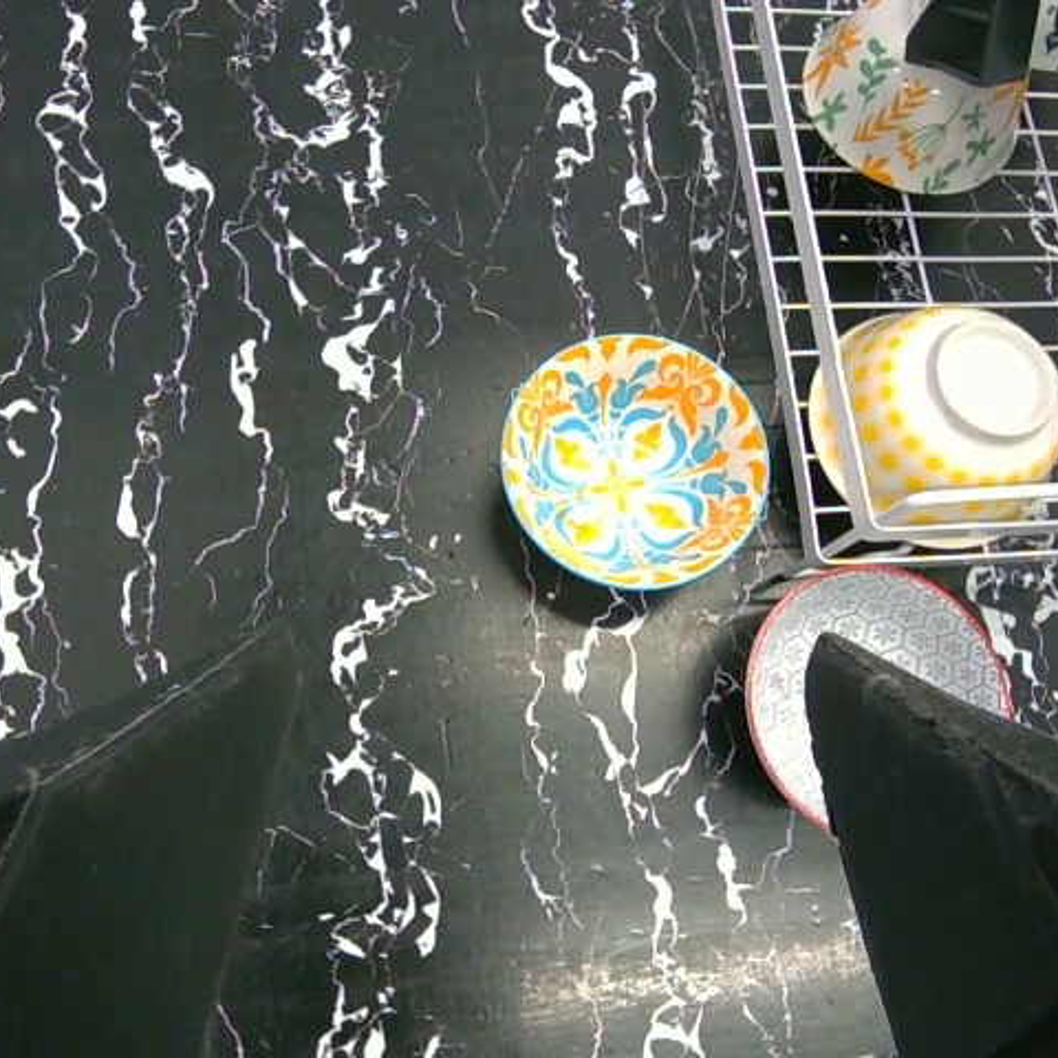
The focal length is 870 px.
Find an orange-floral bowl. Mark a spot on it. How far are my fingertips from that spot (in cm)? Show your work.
Where the fingertips would meet: at (546, 645), depth ≈ 14.9 cm
Orange-floral bowl: at (633, 452), depth ≈ 43.2 cm
Ahead = object depth - fingertip depth = 43.2 - 14.9 = 28.3 cm
Right of the fingertips ≈ 4.0 cm
Down from the fingertips ≈ -6.0 cm
Straight-line distance = √(ahead² + right² + down²) = √(28.3² + 4.0² + (-6.0)²) = 29.2 cm
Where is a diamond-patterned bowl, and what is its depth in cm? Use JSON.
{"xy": [878, 607], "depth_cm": 39.9}
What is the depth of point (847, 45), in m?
0.432
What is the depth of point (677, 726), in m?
0.409
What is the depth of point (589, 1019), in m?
0.372
